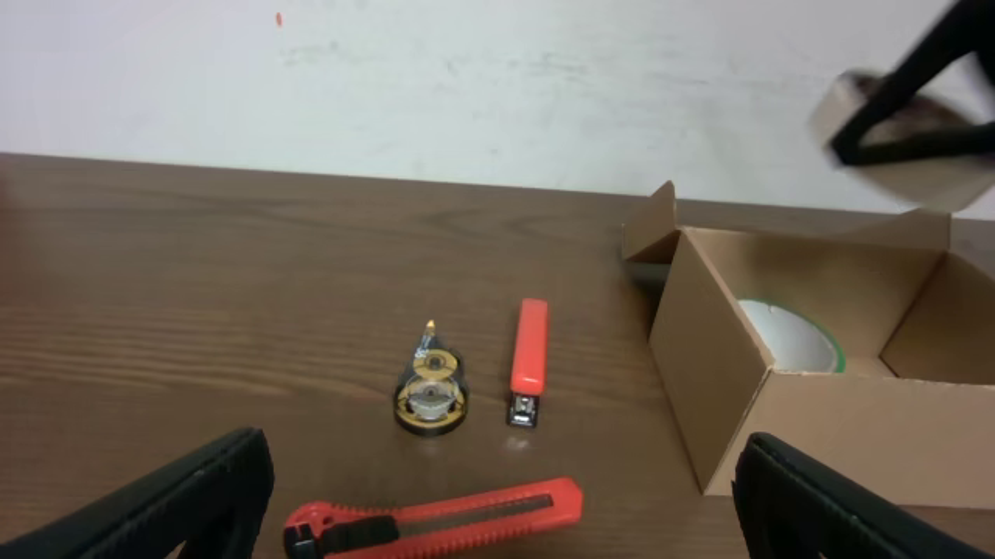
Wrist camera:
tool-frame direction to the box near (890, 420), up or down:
down
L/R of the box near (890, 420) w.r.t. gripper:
right
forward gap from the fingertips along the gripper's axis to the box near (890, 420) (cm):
11
